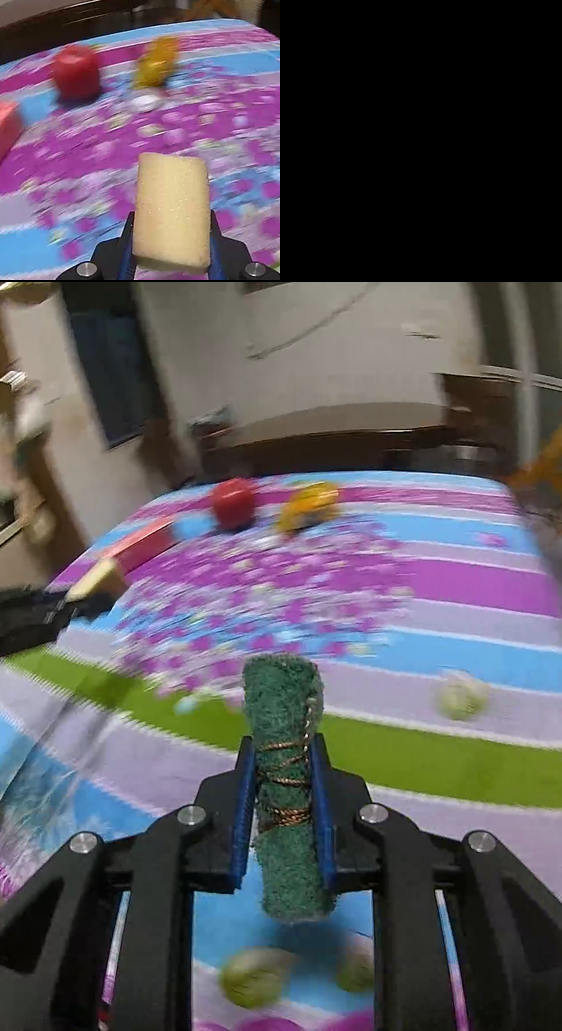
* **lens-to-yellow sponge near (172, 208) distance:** 9.8 cm.
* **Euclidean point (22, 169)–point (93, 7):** 84.5 cm.
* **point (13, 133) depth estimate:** 30.1 cm.
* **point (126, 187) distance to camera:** 23.7 cm.
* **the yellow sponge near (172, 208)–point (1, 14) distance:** 147.9 cm.
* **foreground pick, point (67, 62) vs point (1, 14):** Point (67, 62).
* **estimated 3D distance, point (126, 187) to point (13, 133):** 16.5 cm.
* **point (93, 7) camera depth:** 92.1 cm.
